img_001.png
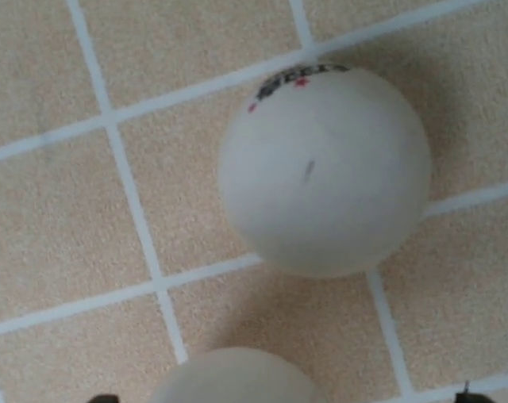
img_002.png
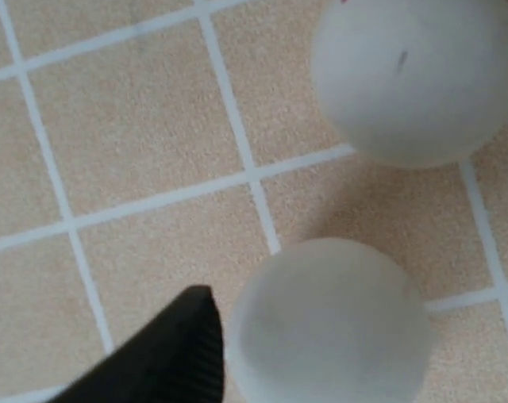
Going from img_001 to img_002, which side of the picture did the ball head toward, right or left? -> right
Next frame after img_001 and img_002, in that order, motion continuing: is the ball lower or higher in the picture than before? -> higher
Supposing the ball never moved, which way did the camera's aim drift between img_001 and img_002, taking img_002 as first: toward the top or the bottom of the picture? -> the top
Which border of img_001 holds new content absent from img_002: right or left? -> right
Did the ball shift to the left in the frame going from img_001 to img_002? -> no
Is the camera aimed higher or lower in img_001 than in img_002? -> higher
